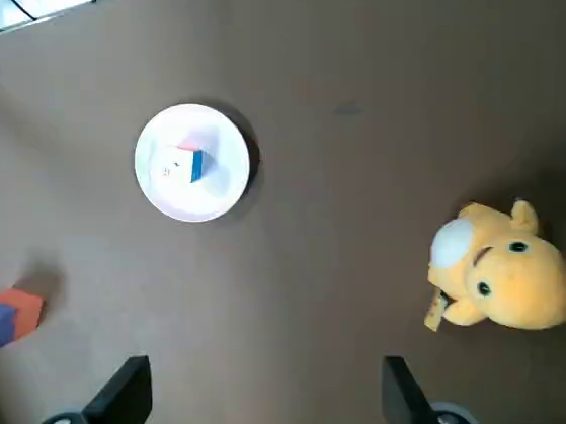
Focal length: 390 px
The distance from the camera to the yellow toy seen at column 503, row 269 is 16.6 inches.
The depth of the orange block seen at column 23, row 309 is 25.6 inches.
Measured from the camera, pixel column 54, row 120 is 25.4 inches away.
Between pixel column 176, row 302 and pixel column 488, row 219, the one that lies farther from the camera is pixel column 176, row 302.
